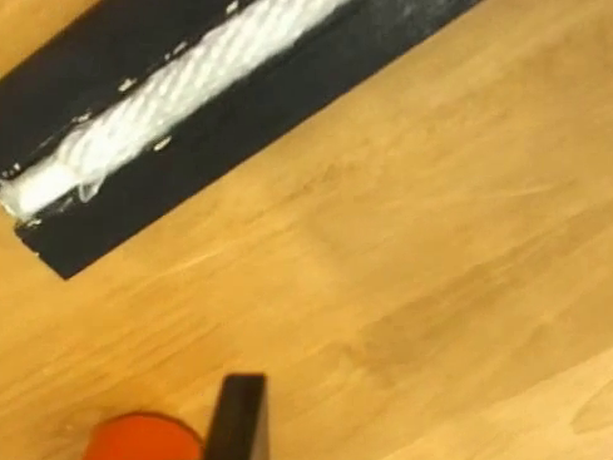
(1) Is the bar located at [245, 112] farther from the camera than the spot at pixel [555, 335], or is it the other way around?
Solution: The spot at pixel [555, 335]
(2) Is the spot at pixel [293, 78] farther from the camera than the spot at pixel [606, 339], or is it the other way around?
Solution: The spot at pixel [606, 339]
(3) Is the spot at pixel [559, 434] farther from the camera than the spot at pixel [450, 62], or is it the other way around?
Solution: The spot at pixel [559, 434]
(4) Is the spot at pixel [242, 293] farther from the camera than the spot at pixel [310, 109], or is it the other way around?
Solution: The spot at pixel [242, 293]
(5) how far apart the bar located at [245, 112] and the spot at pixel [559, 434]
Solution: About 254 mm
